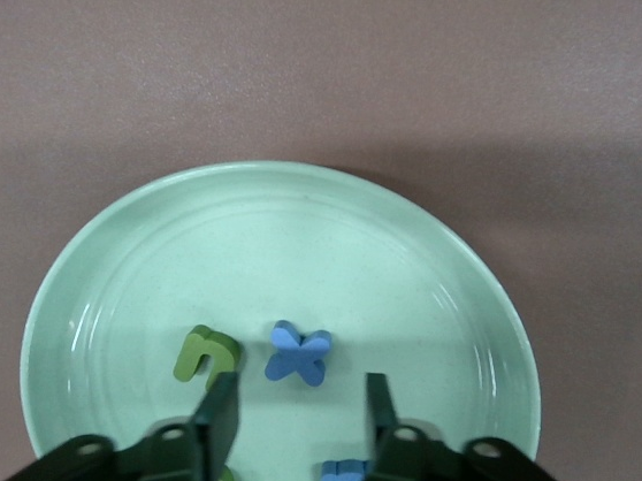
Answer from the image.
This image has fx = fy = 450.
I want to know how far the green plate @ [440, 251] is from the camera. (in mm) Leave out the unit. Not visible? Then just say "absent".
157

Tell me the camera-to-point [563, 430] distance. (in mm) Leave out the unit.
191

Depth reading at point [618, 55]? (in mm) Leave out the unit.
156

